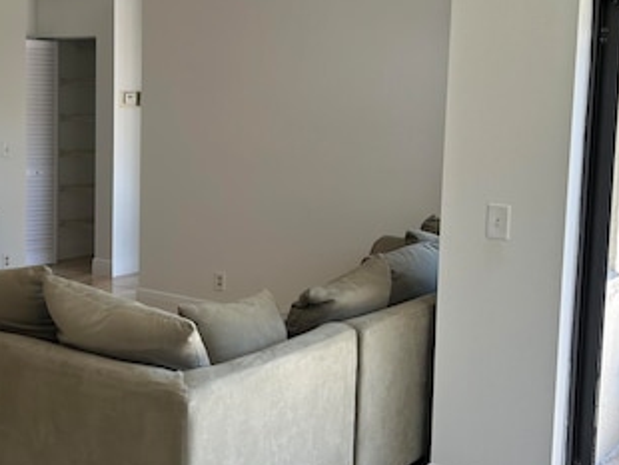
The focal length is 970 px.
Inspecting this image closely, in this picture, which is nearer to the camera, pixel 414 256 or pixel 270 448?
pixel 270 448

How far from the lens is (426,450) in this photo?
13.1ft

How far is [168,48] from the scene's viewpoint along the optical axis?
21.7 feet

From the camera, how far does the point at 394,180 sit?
584cm

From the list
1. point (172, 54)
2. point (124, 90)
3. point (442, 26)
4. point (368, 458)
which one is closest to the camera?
point (368, 458)

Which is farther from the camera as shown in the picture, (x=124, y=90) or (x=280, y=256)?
(x=124, y=90)

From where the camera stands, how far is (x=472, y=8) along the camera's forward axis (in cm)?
352

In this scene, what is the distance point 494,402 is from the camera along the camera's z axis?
3.64m

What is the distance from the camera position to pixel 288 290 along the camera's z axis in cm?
634

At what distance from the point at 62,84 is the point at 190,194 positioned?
102 inches

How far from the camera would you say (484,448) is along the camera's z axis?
3685 millimetres

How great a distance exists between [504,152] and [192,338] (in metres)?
1.36

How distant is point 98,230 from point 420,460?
4935 millimetres

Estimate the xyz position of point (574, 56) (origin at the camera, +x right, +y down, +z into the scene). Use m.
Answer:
(0.87, -0.58, 3.34)

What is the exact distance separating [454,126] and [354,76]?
2.39 metres

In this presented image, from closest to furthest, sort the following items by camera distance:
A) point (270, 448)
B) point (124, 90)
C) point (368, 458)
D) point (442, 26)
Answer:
1. point (270, 448)
2. point (368, 458)
3. point (442, 26)
4. point (124, 90)

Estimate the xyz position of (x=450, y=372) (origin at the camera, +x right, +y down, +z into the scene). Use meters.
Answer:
(0.51, 0.52, 3.73)

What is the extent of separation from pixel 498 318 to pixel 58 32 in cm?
568

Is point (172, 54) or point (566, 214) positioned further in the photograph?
point (172, 54)

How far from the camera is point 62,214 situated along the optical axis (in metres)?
8.65

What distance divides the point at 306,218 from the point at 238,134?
29.1 inches

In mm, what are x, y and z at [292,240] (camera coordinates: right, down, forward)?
(-114, 50, 6256)

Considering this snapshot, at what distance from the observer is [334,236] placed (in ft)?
20.0
